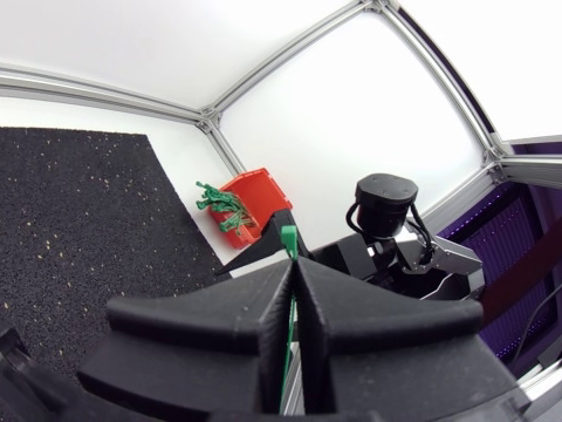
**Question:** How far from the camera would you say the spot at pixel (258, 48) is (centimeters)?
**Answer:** It's roughly 70 cm from the lens.

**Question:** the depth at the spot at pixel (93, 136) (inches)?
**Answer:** Roughly 15 in.

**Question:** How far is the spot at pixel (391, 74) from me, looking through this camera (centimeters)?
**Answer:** Somewhere near 72 cm.

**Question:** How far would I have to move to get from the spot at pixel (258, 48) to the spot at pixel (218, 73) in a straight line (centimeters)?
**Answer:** About 14 cm.

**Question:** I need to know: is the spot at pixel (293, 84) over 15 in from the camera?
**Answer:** yes

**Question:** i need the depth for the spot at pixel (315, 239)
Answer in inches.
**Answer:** Estimated at 35 in.

